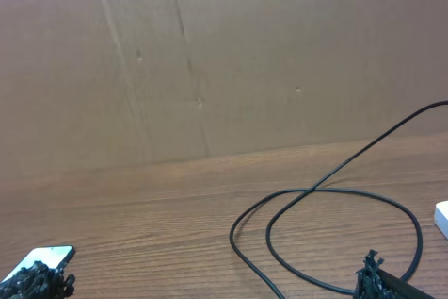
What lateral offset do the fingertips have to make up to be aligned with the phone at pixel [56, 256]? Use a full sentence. Laterally, the phone at pixel [56, 256] lies away from the gripper tips by 22.2 centimeters left.
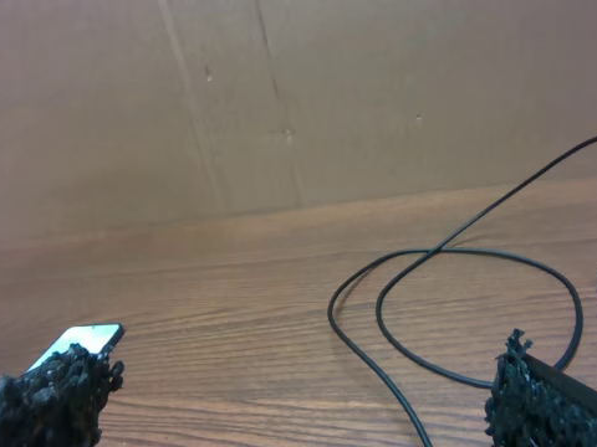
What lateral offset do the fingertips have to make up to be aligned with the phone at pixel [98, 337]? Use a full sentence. Laterally, the phone at pixel [98, 337] lies away from the gripper tips by 22.2 centimeters left.
